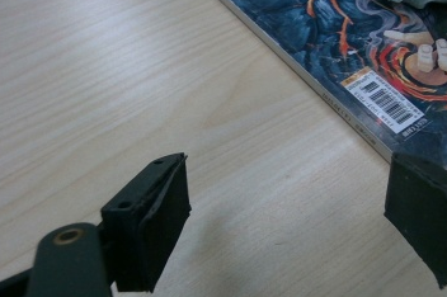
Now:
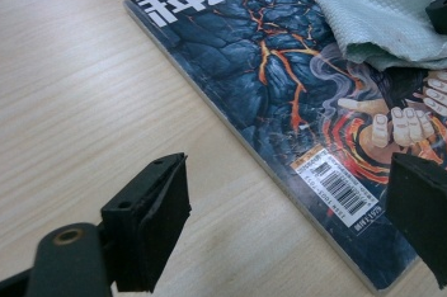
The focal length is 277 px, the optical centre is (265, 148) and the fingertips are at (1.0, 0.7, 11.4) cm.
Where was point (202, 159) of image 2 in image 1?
[255, 80]
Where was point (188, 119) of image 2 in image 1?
[239, 48]
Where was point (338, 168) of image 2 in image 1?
[386, 86]
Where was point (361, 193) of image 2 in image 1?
[407, 107]
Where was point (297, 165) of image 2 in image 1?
[347, 83]
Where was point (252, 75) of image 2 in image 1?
[300, 9]
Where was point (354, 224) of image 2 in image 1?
[402, 131]
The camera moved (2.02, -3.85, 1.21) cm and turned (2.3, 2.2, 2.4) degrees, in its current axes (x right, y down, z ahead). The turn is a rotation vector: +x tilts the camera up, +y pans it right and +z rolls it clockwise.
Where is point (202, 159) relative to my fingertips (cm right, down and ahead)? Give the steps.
Match in image 1: (255, 80)
Lens distortion: small
Corrected for the turn = (255, 80) rotated by (-2.3, -2.2, -2.4) degrees = (242, 92)
Disparity in y = 92 - 159 = -67 px
Pixels from centre = 92 - 148 = -56 px
Depth = (focal length * move down - pixels from centre * move ahead) / disparity = (277 * (-3.85) - (-56) * 1.21) / (-67) = (-1066.45 - (-67.76)) / (-67) = -998.69 / (-67) = 14.9 cm
Right of the camera = (x - centre x) * depth / focal length = (202 - 265) * 14.9 / 277 = -3.4 cm
Down from the camera = (y - centre y) * depth / focal length = (159 - 148) * 14.9 / 277 = 0.6 cm
Offset = (right, down, depth) - fingertips = (-3.4, 0.6, 14.9) - (1.0, 0.7, 11.4) = (-4.4, -0.1, 3.5) cm
Between the fingers? no
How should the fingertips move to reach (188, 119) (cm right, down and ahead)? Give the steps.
Match in image 1: (239, 48)
Lens distortion: small
Corrected for the turn = (239, 48) rotated by (-2.3, -2.2, -2.4) degrees = (225, 61)
Disparity in y = 61 - 119 = -58 px
Pixels from centre = 61 - 148 = -87 px
Depth = (focal length * move down - pixels from centre * move ahead) / disparity = (277 * (-3.85) - (-87) * 1.21) / (-58) = (-1066.45 - (-105.27)) / (-58) = -961.18 / (-58) = 16.6 cm
Right of the camera = (x - centre x) * depth / focal length = (188 - 265) * 16.6 / 277 = -4.6 cm
Down from the camera = (y - centre y) * depth / focal length = (119 - 148) * 16.6 / 277 = -1.7 cm
Offset = (right, down, depth) - fingertips = (-4.6, -1.7, 16.6) - (1.0, 0.7, 11.4) = (-5.6, -2.4, 5.2) cm
Between the fingers? no
